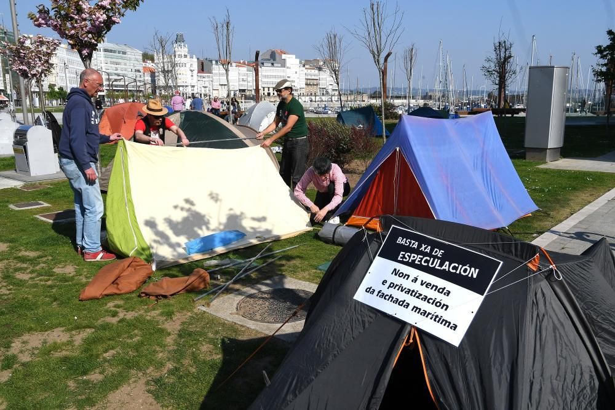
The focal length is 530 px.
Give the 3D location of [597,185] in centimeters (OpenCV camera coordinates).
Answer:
(616, -41, 1134)

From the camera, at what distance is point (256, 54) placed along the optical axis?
30.2 meters

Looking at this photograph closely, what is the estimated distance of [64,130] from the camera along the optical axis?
6.00 m

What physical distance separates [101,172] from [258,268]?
6.59 metres

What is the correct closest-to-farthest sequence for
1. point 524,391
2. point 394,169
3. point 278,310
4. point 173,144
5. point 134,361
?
point 524,391, point 134,361, point 278,310, point 394,169, point 173,144

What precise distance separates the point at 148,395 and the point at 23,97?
62.1ft

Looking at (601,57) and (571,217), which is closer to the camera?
(571,217)

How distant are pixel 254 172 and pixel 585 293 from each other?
510cm

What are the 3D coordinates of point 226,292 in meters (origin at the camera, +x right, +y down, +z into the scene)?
(-0.83, 0.89, 5.42)

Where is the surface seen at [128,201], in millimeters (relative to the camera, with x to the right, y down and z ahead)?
(-2092, -36, 6250)

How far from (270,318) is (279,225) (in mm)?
2688

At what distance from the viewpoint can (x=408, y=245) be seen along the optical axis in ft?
10.2

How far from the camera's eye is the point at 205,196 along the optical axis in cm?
692

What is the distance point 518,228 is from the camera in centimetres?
780

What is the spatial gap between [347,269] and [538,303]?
1091 mm

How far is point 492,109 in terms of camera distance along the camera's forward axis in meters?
40.2

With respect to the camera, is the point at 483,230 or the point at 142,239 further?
the point at 142,239

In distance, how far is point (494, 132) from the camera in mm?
8578

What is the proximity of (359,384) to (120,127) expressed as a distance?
15.0 metres

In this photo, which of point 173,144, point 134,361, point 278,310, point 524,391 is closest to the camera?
point 524,391

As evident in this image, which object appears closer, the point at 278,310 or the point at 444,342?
the point at 444,342

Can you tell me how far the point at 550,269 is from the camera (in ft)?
9.09

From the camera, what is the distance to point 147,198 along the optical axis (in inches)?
251
